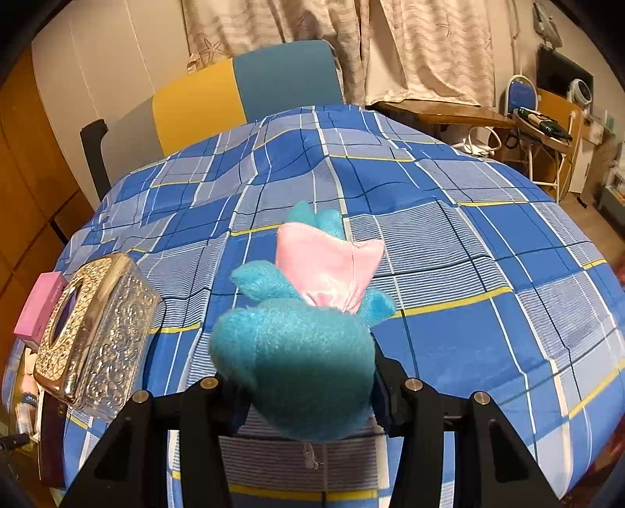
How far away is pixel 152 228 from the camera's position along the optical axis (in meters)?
0.42

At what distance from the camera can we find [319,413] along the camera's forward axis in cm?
8.0

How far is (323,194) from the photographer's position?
36.8 cm

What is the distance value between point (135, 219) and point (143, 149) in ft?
1.64

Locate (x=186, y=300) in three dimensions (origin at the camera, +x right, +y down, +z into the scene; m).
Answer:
(-0.154, 0.034, 0.270)

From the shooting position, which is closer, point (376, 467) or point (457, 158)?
point (376, 467)

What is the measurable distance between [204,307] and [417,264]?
0.24 meters

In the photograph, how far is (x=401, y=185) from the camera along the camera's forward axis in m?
0.33

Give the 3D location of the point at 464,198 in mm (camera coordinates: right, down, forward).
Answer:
(239, -116, 304)

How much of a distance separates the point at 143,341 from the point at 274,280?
0.651 feet

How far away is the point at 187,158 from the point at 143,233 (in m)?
0.37

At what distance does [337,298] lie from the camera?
4.69 inches

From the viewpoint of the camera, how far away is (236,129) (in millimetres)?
723

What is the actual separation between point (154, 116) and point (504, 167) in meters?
1.20

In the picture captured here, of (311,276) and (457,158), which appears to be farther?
(457,158)

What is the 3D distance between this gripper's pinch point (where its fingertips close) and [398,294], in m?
0.13

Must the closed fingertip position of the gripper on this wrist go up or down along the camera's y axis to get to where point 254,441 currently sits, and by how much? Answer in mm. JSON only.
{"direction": "down", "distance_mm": 96}

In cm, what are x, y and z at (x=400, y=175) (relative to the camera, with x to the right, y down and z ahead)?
(15.2, -16.5, 35.9)

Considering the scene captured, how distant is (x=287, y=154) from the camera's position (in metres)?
0.47

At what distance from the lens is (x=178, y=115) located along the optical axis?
2.294 feet

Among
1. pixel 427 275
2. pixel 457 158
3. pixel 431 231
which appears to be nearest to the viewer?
pixel 427 275

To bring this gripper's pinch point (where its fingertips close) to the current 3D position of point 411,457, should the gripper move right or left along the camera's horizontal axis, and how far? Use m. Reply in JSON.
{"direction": "right", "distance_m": 0.024}

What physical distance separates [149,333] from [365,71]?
115.3cm

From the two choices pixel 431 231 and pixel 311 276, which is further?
pixel 431 231

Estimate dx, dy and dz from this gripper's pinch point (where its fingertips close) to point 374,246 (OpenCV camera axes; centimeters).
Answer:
(3.6, -5.2, 0.7)

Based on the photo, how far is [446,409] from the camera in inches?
2.43

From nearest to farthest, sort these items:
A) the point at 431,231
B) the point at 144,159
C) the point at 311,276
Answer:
the point at 311,276 → the point at 431,231 → the point at 144,159
